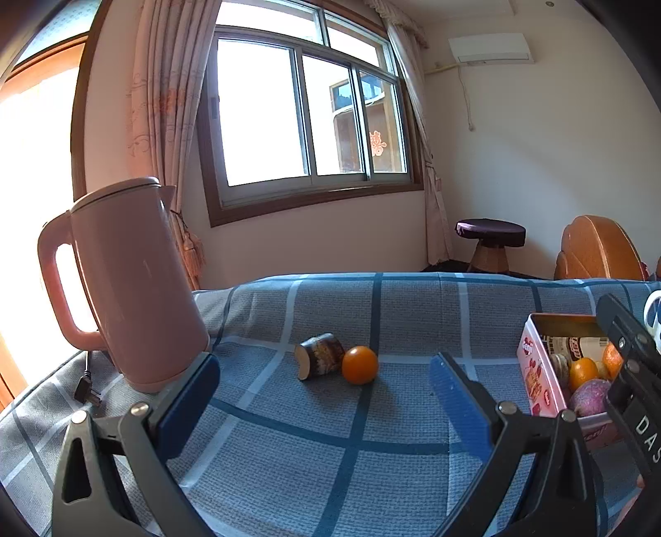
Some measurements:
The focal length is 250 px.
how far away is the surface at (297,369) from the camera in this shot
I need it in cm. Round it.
26
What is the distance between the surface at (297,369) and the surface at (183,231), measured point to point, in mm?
753
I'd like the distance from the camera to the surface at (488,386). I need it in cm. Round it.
19
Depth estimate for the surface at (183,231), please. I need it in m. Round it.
0.78
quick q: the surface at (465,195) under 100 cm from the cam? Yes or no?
no
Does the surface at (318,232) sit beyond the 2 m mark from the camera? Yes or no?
no
